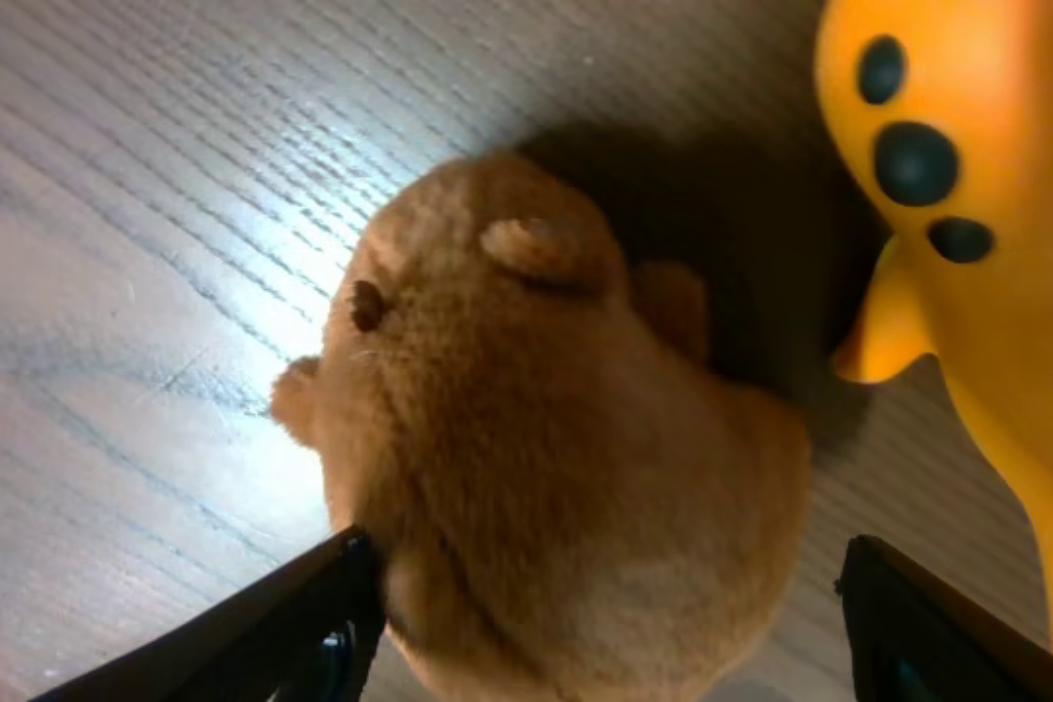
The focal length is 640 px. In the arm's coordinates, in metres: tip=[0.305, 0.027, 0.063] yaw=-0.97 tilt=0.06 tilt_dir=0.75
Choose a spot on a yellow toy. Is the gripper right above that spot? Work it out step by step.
Yellow toy: pixel (1036, 116)
Spot straight below the gripper: (611, 571)
Error right in the image ≈ 0.057 m
Error up in the image ≈ 0.065 m
Image right, in the arm's axes = (cos(yaw), sin(yaw)) = (cos(-0.97), sin(-0.97)) = (0.565, -0.825)
Image up, in the arm's axes = (-sin(yaw), cos(yaw)) = (0.825, 0.565)
Move = error right * image right + error up * image up = 0.057 * (0.565, -0.825) + 0.065 * (0.825, 0.565) = (0.086, -0.010) m
New position = tip + move = (0.305, 0.027) + (0.086, -0.010) = (0.391, 0.017) m
Length of the move = sqrt(0.086^2 + (-0.010)^2) = 0.087 m
Lined up (within 0.02 m)? 0.087 >= 0.02, so no
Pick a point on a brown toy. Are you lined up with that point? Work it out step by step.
Brown toy: pixel (568, 478)
Spot straight below the gripper: (611, 571)
Error right in the image ≈ -0.007 m
Error up in the image ≈ 0.013 m
Image right, in the arm's axes = (cos(yaw), sin(yaw)) = (cos(-0.97), sin(-0.97)) = (0.565, -0.825)
Image up, in the arm's axes = (-sin(yaw), cos(yaw)) = (0.825, 0.565)
Move = error right * image right + error up * image up = -0.007 * (0.565, -0.825) + 0.013 * (0.825, 0.565) = (0.007, 0.013) m
New position = tip + move = (0.305, 0.027) + (0.007, 0.013) = (0.312, 0.040) m
Length of the move = sqrt(0.007^2 + 0.013^2) = 0.015 m
Lined up (within 0.02 m)? 0.015 < 0.02, so yes
